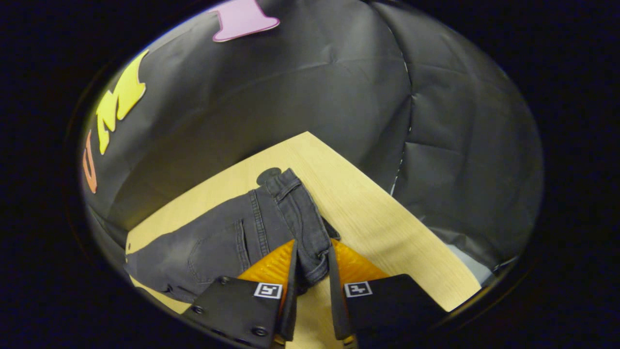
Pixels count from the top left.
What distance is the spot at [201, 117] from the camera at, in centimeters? 27.1 cm from the camera.
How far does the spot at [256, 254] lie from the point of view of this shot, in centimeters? About 14.2 cm.
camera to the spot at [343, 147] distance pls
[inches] It's about 17.6 in away.
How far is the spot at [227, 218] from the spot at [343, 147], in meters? Just about 0.374 m.
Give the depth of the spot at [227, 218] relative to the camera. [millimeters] The depth is 196 mm.
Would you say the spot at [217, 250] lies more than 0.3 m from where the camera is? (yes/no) no
